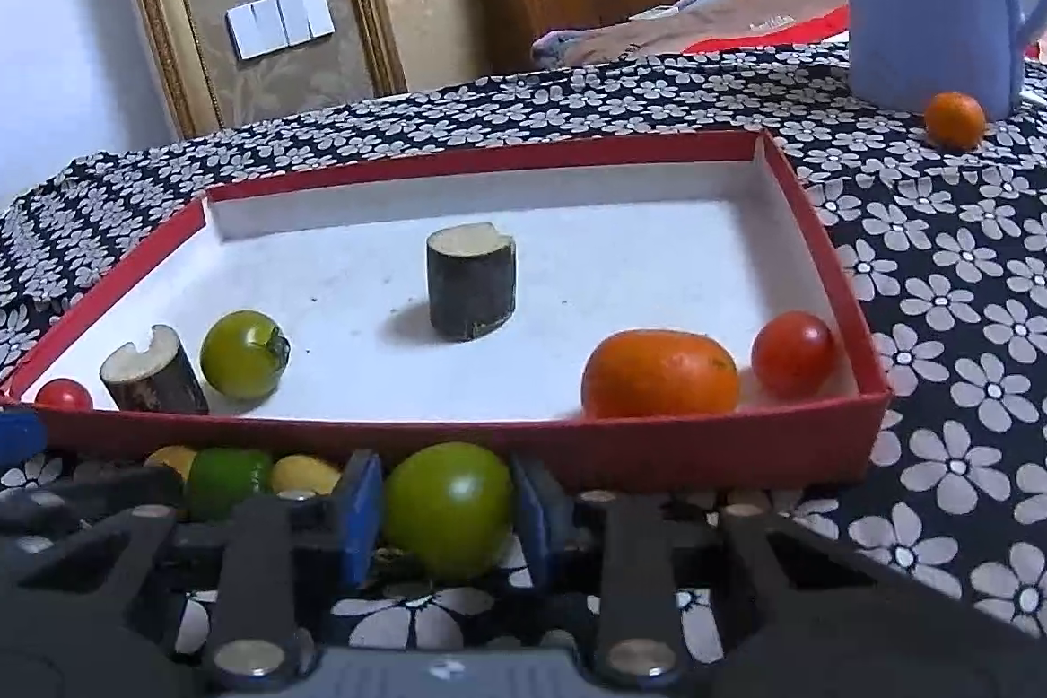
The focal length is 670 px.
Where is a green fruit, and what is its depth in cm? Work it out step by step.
Position in the image: (447, 501)
Edge pixels: (445, 580), (449, 443)
Size in pixels = √((449 - 445)² + (580 - 443)²) = 137 px
True size ≈ 3.1 cm
Depth = focal length · true size / size in pixels = 670 · 3.1 / 137 = 15.2 cm
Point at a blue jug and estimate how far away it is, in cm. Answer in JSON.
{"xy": [936, 20], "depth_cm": 35.7}
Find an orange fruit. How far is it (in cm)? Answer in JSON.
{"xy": [636, 371], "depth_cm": 17.7}
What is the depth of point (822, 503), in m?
0.155
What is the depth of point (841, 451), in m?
0.153
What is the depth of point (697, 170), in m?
0.308
